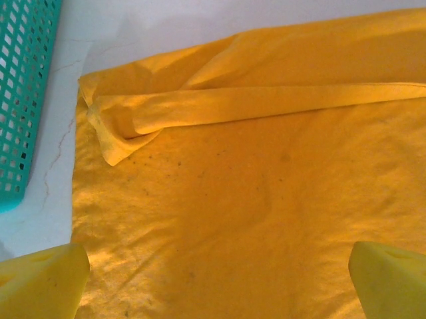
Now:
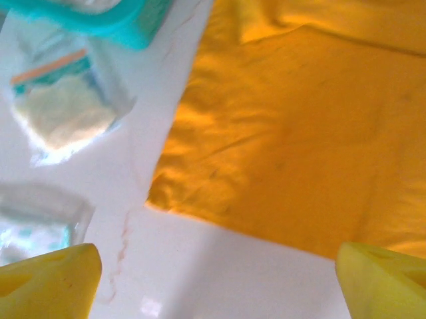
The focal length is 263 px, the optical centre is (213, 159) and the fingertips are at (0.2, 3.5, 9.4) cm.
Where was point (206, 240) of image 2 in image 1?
out of view
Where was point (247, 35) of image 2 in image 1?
[112, 160]
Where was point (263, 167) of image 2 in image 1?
[175, 283]
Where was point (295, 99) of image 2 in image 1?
[182, 200]
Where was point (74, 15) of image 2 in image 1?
out of view
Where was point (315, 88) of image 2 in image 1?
[198, 182]
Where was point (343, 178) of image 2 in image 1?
[256, 264]
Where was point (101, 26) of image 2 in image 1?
out of view
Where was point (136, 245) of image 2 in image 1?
out of view
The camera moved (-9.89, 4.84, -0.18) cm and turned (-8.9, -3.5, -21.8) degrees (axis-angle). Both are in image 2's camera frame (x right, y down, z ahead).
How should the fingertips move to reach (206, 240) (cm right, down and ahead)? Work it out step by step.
Same point in image 1: out of view, so can't triangulate
Depth by eye ≈ 24.5 cm
Right of the camera = (x - centre x) · depth / focal length = (206 - 213) · 24.5 / 263 = -0.7 cm
Down from the camera = (y - centre y) · depth / focal length = (240 - 159) · 24.5 / 263 = 7.5 cm
From the fingertips = (right, down, depth) - fingertips = (-0.7, 7.5, 24.5) - (0.2, 3.5, 9.4) = (-0.9, 4.0, 15.1) cm
Is that point where the fingertips would close? no
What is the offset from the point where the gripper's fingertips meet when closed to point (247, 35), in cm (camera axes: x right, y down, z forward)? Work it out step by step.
Same point in image 1: (112, 160)
Lens distortion: small
Without the rotation = (112, 160) rotated by (8.9, 3.5, 21.8) degrees = (142, 85)
Shift in x = 142 - 247 = -105 px
Pixels from centre = 142 - 213 = -71 px
Depth = (focal length · move right - pixels from centre · move ahead) / shift = (263 · (-9.89) - (-71) · (-0.18)) / (-105) = (-2601.07 - 12.78) / (-105) = -2613.85 / (-105) = 24.9 cm
Right of the camera = (x - centre x) · depth / focal length = (247 - 213) · 24.9 / 263 = 3.2 cm
Down from the camera = (y - centre y) · depth / focal length = (35 - 159) · 24.9 / 263 = -11.7 cm
From the fingertips = (right, down, depth) - fingertips = (3.2, -11.7, 24.9) - (0.2, 3.5, 9.4) = (3.0, -15.2, 15.5) cm
Is that point where the fingertips would close? no
